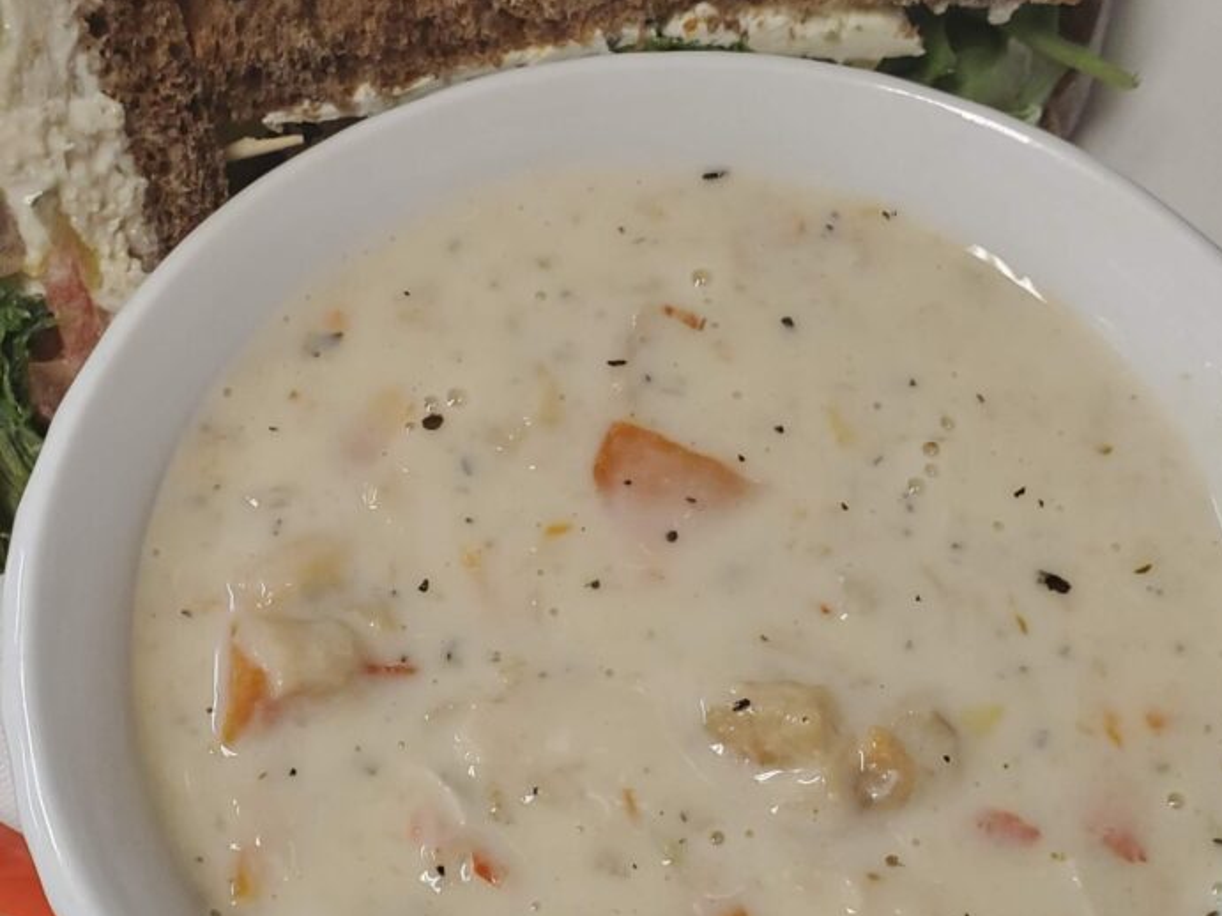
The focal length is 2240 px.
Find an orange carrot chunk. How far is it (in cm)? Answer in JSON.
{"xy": [662, 469], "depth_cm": 20.9}
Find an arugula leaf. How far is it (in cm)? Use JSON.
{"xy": [1001, 59], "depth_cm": 27.7}
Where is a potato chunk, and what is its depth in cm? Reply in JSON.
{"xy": [775, 725], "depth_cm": 19.7}
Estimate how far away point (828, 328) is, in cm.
21.7
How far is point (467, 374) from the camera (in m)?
0.213
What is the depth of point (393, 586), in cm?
20.4
